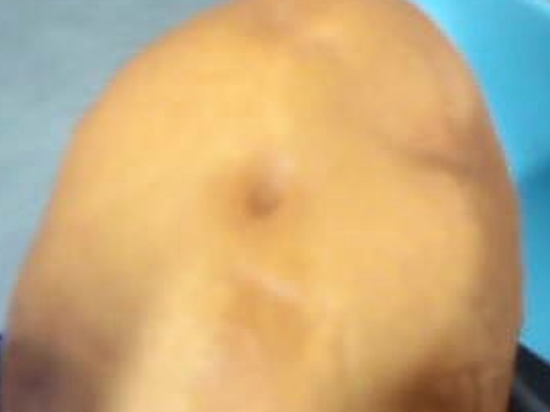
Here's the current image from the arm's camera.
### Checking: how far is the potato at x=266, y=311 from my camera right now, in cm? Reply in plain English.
In camera coordinates, the potato at x=266, y=311 has a depth of 8.1 centimetres.

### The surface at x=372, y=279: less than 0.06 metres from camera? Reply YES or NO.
NO

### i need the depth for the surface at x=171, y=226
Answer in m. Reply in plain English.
The surface at x=171, y=226 has a depth from the camera of 0.086 metres.

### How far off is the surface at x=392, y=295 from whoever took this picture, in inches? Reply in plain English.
Seen from the camera, the surface at x=392, y=295 lies at a depth of 3.3 inches.

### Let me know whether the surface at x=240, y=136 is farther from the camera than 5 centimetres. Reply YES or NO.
YES

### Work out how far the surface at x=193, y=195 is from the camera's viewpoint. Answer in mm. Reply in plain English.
In this image, the depth of the surface at x=193, y=195 is roughly 87 millimetres.

